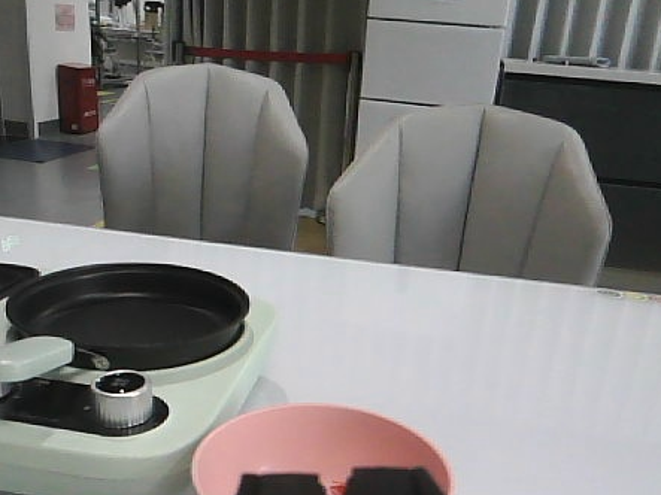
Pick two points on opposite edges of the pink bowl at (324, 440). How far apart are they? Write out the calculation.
Real size ~ 12.9 cm
Edges: (192, 466), (441, 456)
Size in pixels = sqrt((441 - 192)**2 + (466 - 456)**2) = 249 px
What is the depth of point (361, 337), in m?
0.683
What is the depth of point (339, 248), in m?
1.273
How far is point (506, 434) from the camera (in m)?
0.534
